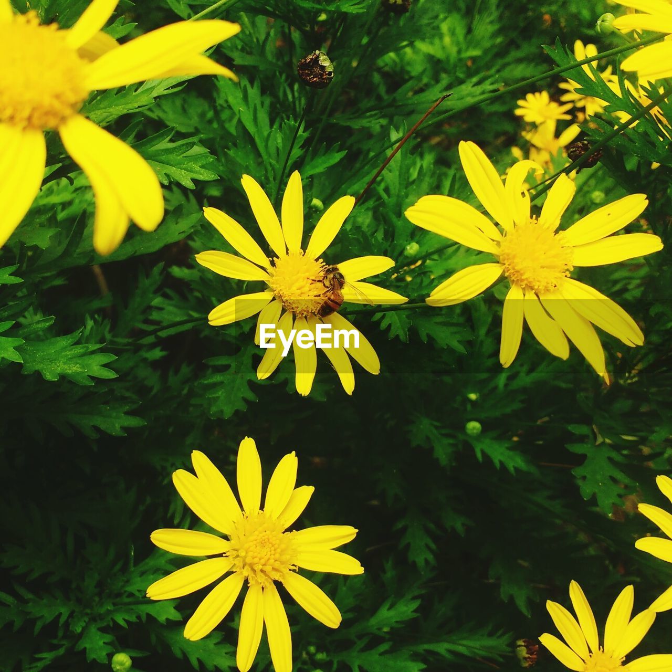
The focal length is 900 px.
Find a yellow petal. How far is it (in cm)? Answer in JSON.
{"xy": [156, 52], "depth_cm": 14.5}
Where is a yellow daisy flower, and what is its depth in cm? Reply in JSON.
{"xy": [537, 256], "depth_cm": 17.7}
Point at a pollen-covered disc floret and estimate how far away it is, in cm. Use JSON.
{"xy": [535, 257], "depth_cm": 17.6}
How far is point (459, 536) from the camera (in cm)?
24.1
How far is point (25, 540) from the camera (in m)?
0.19
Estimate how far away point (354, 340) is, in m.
0.19
